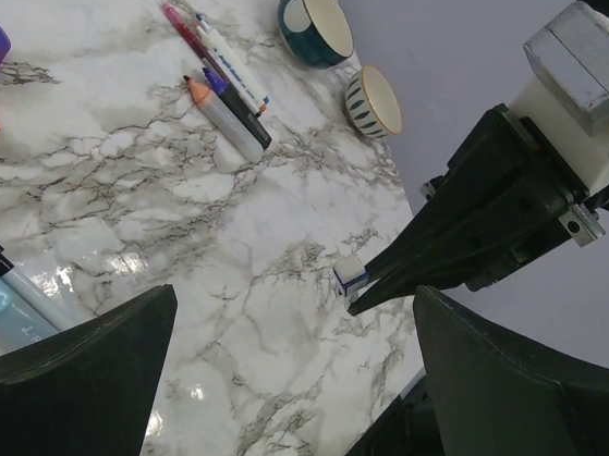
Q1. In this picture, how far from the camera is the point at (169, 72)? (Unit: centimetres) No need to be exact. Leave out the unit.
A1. 39

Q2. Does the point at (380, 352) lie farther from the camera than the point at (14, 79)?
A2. Yes

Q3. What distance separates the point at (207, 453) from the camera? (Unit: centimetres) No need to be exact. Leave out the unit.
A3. 31

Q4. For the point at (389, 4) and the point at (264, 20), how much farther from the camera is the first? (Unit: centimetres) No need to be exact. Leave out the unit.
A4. 22

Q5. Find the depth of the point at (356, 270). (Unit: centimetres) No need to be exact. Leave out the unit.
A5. 19

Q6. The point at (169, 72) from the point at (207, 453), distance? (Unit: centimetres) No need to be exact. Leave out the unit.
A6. 32

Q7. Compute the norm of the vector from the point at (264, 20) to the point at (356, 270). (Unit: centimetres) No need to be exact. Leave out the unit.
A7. 47

